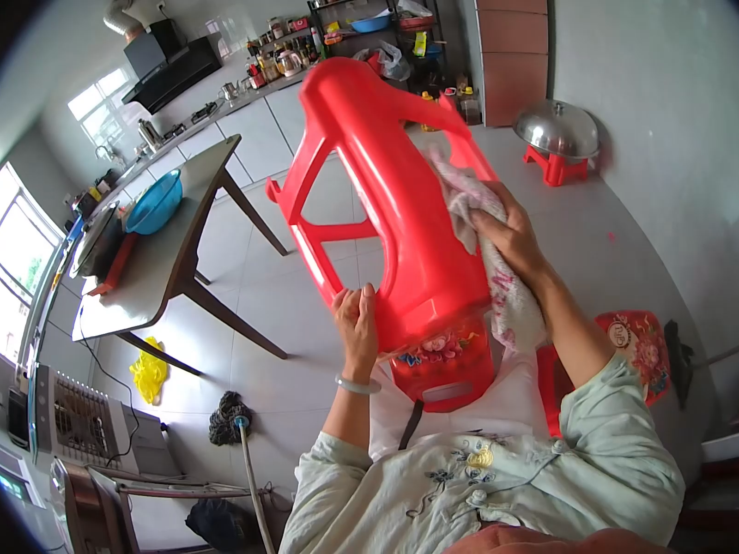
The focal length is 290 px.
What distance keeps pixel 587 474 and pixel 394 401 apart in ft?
1.662

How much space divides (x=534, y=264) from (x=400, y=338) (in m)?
0.202

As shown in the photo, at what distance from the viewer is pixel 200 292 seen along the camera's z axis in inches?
33.09

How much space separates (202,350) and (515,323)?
6.529ft

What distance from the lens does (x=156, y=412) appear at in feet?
4.438

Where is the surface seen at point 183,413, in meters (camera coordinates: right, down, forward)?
(-1.197, 0.844, 1.381)

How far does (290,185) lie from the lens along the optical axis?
1.559 ft

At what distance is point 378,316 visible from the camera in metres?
0.389

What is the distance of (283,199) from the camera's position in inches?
20.23

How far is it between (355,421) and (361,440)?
0.134ft

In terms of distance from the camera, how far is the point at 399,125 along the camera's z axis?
1.181ft

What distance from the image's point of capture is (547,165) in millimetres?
1443

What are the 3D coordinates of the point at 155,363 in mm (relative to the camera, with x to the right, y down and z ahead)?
(-1485, 573, 1497)

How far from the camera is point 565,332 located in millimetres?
298

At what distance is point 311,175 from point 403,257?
21.4 cm

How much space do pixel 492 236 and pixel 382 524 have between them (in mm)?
330

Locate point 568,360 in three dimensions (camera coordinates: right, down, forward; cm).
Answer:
(27.3, 11.6, 31.3)

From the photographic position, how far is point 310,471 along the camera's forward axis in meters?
0.300

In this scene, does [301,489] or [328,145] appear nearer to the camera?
[301,489]
